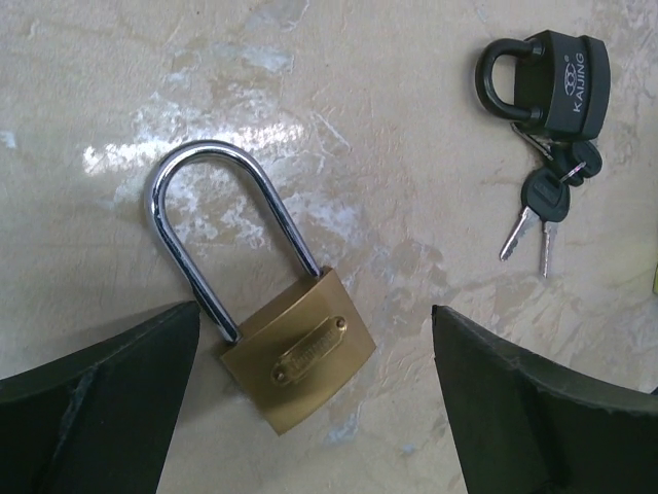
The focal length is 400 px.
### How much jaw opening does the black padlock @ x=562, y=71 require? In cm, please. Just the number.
5.3

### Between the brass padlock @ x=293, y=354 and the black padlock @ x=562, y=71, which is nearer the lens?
brass padlock

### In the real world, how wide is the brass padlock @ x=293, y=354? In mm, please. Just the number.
48

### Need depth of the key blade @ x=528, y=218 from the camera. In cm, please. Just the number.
24.3

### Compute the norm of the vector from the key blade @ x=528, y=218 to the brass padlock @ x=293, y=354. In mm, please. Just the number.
171

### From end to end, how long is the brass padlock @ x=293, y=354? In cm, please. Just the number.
11.4

